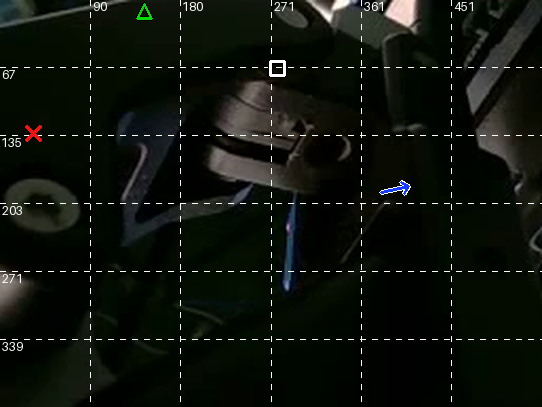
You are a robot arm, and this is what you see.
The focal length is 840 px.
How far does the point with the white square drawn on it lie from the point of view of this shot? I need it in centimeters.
approx. 10.7 cm
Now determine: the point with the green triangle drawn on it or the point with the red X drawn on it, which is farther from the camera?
the point with the green triangle drawn on it
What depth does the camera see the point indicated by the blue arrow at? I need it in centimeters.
approx. 9.2 cm
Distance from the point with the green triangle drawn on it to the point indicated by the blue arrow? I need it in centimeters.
approx. 3.8 cm
